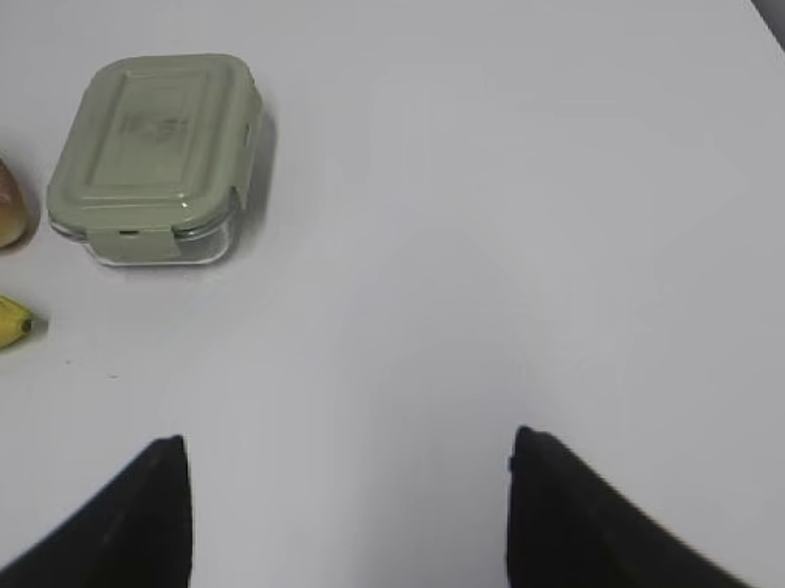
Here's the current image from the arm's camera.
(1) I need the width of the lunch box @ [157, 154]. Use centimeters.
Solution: About 10.7 cm
